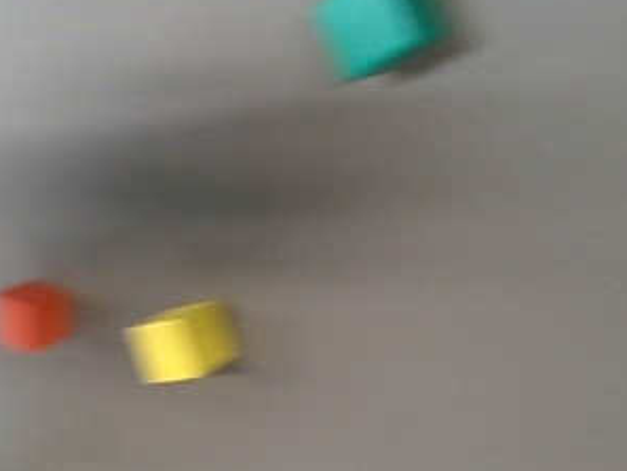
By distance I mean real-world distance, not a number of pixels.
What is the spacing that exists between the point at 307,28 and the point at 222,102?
0.09m

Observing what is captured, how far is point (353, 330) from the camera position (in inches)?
23.69

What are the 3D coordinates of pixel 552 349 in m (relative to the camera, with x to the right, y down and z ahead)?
(0.146, 0.072, 0.531)

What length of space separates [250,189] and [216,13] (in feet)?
0.42

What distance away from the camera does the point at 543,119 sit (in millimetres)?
501

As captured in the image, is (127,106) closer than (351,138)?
No

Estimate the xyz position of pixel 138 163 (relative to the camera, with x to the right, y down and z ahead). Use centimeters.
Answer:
(-14.4, -5.9, 66.5)

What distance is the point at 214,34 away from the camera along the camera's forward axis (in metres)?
0.60

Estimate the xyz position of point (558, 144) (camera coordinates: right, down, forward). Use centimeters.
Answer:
(13.8, -5.1, 50.0)

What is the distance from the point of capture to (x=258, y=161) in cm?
60.6

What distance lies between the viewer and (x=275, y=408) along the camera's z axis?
0.66 meters

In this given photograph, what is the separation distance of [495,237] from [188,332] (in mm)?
240

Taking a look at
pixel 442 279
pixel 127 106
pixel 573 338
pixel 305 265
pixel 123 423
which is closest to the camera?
pixel 573 338

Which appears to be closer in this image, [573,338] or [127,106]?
[573,338]

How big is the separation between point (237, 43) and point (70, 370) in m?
0.38

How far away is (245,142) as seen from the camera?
1.997ft

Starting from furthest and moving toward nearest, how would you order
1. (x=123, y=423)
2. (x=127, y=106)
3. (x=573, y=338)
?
(x=123, y=423) → (x=127, y=106) → (x=573, y=338)

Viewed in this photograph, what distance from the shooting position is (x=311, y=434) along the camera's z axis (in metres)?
0.65

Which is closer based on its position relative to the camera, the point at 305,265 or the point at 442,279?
the point at 442,279

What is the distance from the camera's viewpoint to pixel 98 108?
0.68m

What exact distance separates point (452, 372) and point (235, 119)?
0.24 metres

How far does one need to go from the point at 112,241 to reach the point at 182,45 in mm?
189

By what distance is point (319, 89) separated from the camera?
567 millimetres
